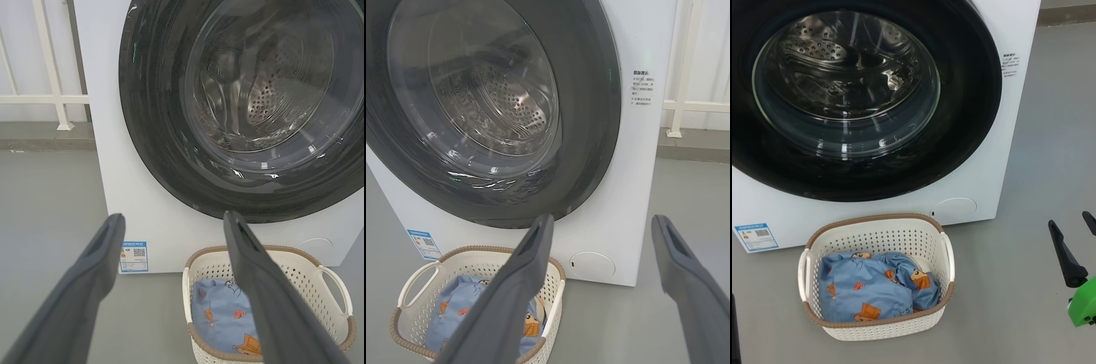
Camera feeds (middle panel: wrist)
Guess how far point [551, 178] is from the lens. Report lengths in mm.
420 mm.
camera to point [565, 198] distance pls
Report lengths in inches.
16.7 in.
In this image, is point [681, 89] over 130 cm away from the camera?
No.
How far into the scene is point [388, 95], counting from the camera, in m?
0.469 m.
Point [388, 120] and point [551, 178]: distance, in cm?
30.2 cm.
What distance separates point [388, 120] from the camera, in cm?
48.3 cm.
